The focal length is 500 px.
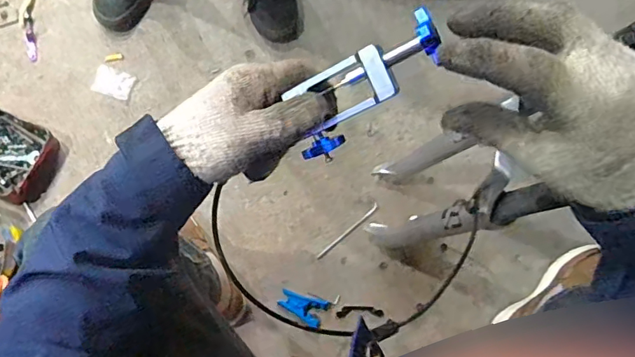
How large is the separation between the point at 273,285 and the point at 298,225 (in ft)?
0.414

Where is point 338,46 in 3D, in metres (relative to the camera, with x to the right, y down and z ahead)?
(0.036, -0.270, 1.079)

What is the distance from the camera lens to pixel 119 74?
1002 millimetres

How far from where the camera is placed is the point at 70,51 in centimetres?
99.9

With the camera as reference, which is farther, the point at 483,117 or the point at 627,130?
the point at 483,117

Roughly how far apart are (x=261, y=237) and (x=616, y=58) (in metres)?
0.713

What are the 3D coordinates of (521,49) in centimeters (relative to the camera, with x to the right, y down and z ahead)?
(11.2, -7.2, 31.2)

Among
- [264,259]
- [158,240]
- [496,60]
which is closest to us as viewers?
[496,60]

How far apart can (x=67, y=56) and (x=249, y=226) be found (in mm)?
526

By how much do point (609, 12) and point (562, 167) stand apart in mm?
1043

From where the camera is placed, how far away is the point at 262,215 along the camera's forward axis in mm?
964

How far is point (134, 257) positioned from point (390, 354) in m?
0.710

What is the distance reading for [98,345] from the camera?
0.357 meters

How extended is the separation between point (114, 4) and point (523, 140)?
922mm

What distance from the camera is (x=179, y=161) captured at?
358 millimetres

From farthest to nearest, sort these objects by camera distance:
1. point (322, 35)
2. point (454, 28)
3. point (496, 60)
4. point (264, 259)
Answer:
point (322, 35) > point (264, 259) > point (454, 28) > point (496, 60)

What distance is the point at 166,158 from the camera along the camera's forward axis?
0.357 meters

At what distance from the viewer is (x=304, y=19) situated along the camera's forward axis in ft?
3.641

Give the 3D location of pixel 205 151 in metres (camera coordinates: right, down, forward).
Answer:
(-0.082, -0.019, 0.355)

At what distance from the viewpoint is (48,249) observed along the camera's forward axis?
1.156 ft

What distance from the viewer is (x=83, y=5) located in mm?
1024

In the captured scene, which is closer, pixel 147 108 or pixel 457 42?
pixel 457 42

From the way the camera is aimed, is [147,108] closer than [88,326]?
No
